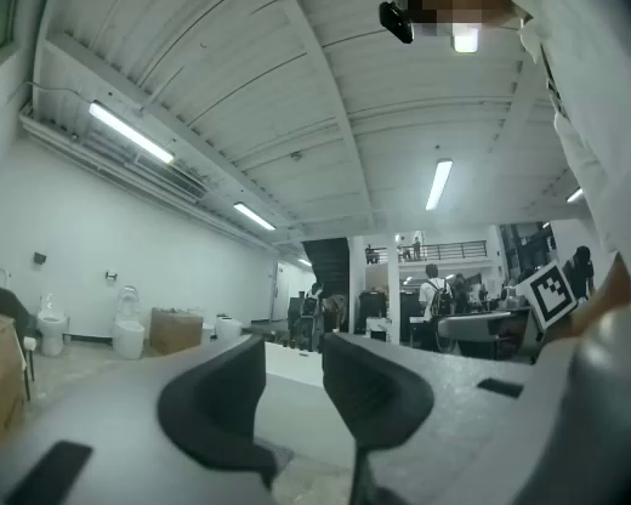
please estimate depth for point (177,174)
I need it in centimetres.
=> 222.3 cm
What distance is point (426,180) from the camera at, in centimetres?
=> 263.6 cm
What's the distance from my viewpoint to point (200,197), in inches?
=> 110.3 in
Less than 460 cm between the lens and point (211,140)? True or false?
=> true
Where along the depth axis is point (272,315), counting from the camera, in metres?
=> 5.936 m
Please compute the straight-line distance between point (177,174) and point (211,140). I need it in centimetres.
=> 88.9 cm
